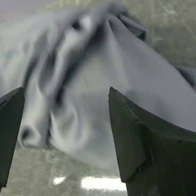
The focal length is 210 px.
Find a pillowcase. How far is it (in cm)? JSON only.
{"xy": [111, 74], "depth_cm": 18.7}
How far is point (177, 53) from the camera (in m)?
0.445
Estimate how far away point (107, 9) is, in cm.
21.9
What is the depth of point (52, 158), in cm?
54.4
